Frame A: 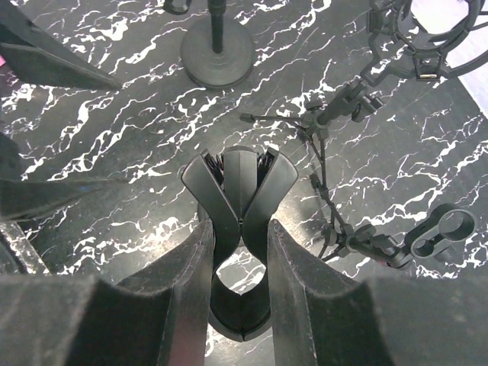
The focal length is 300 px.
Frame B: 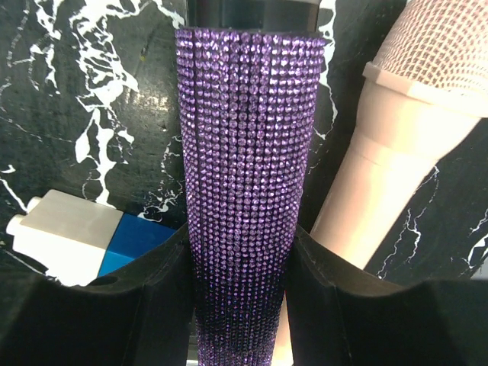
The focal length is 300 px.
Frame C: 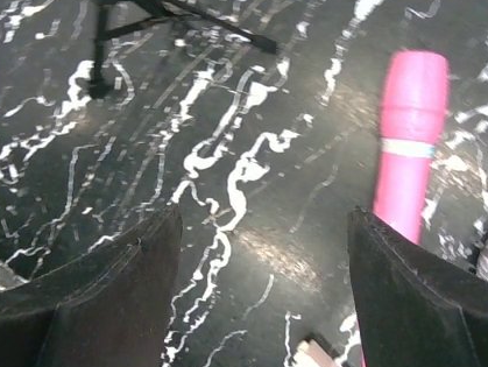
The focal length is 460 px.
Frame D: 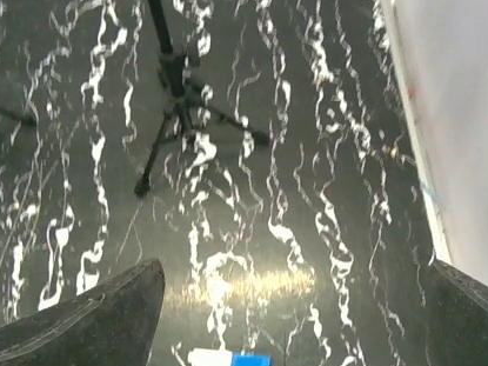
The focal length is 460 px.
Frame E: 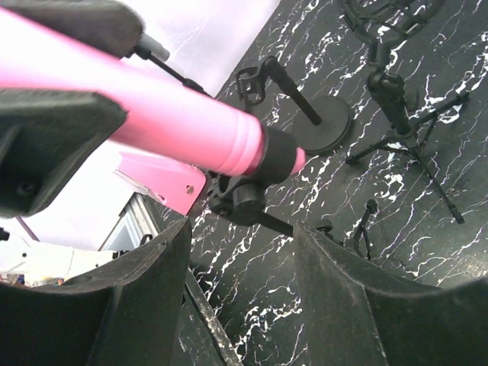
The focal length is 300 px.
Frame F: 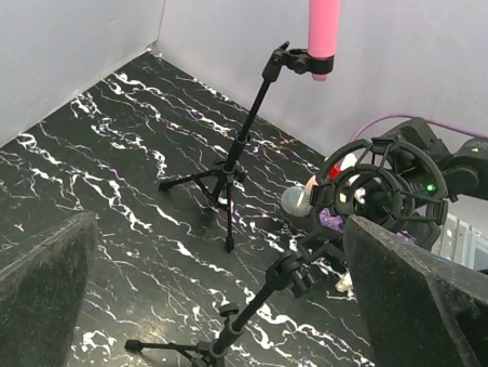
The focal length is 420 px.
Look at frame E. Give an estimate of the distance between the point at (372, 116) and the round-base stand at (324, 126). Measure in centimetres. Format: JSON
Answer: {"answer_cm": 7.9}
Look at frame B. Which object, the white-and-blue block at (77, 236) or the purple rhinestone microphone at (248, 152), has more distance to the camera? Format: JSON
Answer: {"answer": "white-and-blue block"}
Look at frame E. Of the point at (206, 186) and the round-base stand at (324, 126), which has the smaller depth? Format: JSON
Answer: {"answer": "round-base stand at (324, 126)"}
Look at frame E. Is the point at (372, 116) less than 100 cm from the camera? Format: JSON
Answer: {"answer": true}
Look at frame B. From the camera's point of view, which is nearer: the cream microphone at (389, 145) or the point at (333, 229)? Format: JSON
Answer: {"answer": "cream microphone at (389, 145)"}
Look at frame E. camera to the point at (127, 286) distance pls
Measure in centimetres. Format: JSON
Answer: {"answer_cm": 6.8}
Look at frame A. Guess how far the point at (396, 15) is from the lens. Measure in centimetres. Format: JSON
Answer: {"answer_cm": 21.8}
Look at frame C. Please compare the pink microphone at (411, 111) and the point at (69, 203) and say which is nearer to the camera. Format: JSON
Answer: {"answer": "pink microphone at (411, 111)"}
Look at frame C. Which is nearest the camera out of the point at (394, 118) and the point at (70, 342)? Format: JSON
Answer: {"answer": "point at (70, 342)"}
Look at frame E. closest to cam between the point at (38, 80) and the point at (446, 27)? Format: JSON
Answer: {"answer": "point at (38, 80)"}
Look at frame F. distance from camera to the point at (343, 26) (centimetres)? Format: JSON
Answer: {"answer_cm": 76.9}
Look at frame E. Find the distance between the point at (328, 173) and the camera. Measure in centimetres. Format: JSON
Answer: {"answer_cm": 51.1}
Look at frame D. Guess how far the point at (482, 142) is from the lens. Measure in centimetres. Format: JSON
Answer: {"answer_cm": 45.4}
